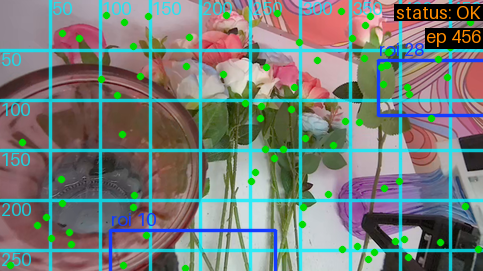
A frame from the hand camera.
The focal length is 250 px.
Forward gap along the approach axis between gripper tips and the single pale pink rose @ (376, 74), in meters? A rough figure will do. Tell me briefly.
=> Approx. 0.22 m.
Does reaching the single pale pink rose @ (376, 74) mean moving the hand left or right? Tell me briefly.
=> Going by the photo, right.
